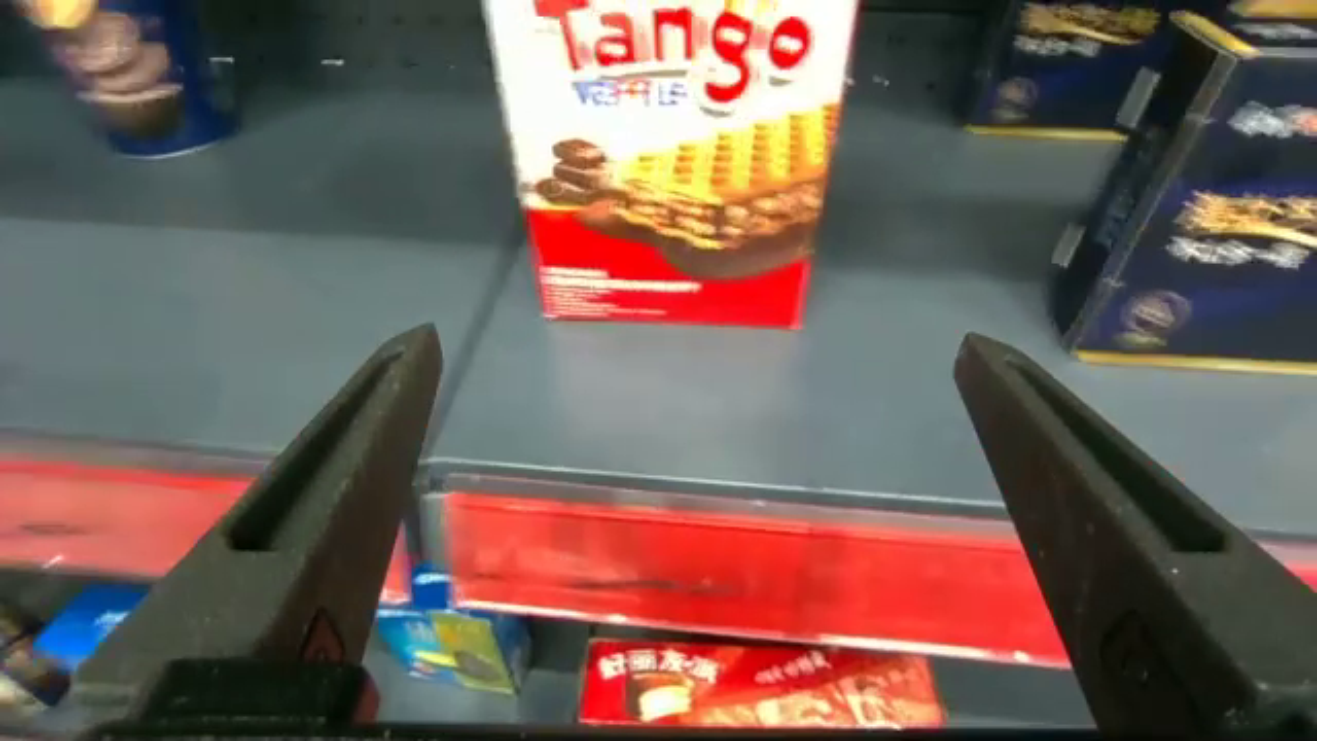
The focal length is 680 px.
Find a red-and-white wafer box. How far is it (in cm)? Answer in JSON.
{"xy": [669, 153], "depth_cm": 21.3}
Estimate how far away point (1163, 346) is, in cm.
23.7
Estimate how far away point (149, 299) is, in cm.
27.9
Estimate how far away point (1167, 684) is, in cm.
7.2
